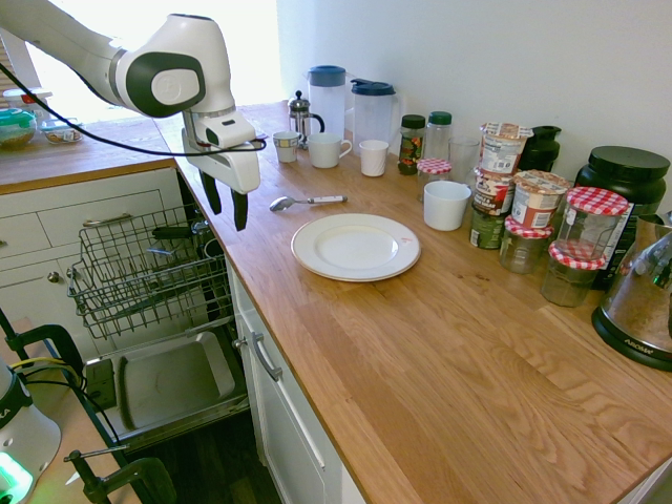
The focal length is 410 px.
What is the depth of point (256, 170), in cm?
66.8
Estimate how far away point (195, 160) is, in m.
0.750
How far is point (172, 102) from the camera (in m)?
0.565
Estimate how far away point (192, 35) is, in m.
0.571
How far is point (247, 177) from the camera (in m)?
0.660
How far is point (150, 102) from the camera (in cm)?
54.9
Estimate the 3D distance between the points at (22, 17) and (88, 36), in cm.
8.6
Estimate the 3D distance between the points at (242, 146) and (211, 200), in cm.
18.3
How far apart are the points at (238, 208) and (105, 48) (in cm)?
30.1
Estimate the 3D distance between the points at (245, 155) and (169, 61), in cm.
16.5
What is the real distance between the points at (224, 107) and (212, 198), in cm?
20.6
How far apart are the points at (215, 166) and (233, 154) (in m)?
0.079
